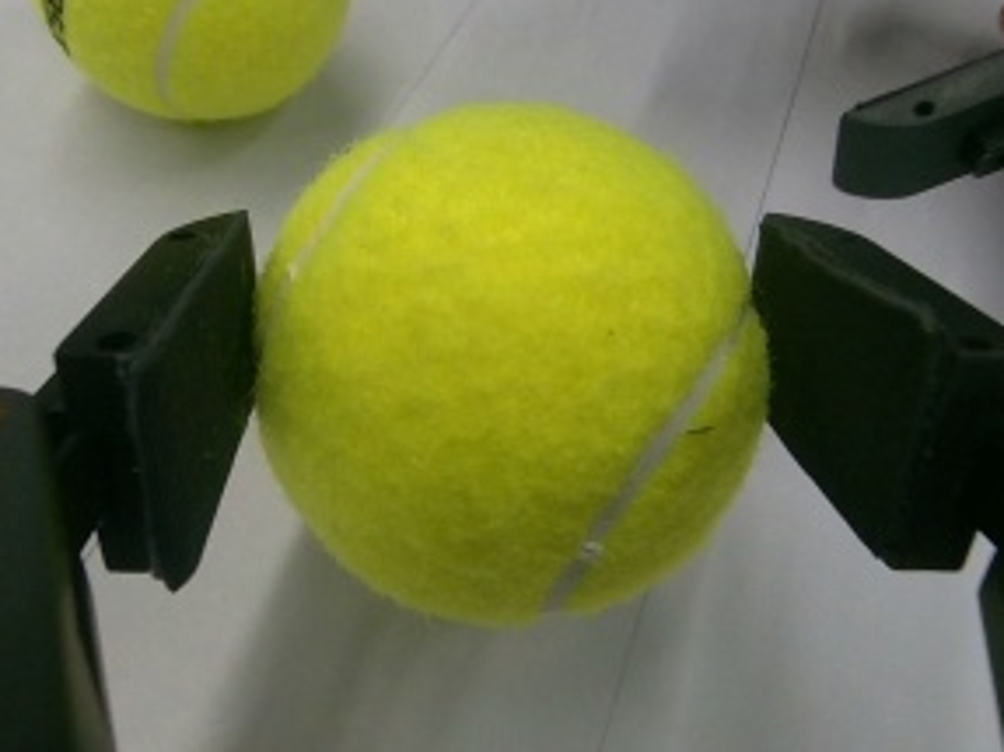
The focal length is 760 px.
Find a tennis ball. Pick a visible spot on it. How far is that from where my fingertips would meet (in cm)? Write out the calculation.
Where the fingertips would meet: at (487, 299), depth ≈ 10.8 cm
Tennis ball: at (512, 372), depth ≈ 8.5 cm
Ahead = object depth − fingertip depth = 8.5 − 10.8 = -2.3 cm
Right of the fingertips ≈ 0.2 cm
Down from the fingertips ≈ 0.9 cm
Straight-line distance = √(ahead² + right² + down²) = √((-2.3)² + 0.2² + 0.9²) = 2.5 cm
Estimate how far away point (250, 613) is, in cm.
12.8
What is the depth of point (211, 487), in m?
0.093
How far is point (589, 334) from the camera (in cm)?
8.6
